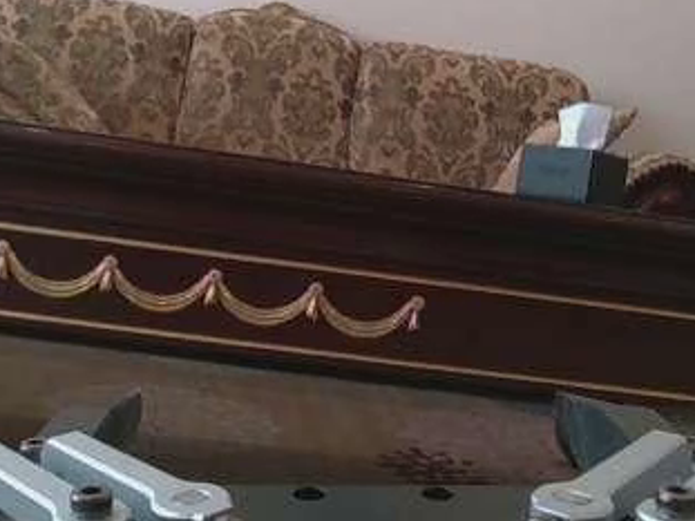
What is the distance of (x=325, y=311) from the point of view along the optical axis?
0.952 meters

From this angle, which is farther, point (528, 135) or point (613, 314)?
point (528, 135)

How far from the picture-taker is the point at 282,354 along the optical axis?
953 mm

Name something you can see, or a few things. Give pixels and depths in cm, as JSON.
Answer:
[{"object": "table", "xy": [273, 238], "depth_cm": 93.0}]

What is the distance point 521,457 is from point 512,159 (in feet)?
3.670

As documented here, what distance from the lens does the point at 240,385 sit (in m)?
1.989

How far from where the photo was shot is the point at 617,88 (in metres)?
3.152

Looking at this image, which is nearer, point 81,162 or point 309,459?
point 81,162

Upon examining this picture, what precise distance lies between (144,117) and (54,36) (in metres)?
0.371

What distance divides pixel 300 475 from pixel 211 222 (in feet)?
2.287

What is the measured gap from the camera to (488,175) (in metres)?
2.699

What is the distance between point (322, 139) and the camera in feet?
8.961

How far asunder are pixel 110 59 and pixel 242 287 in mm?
1922

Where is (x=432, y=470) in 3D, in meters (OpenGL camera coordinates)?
(0.153, -0.381, -1.624)

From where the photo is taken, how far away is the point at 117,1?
105.94 inches

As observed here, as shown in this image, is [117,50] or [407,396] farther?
[117,50]

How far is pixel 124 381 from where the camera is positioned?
6.135ft

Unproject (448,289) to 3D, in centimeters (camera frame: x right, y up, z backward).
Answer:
(10.8, -3.1, -96.3)
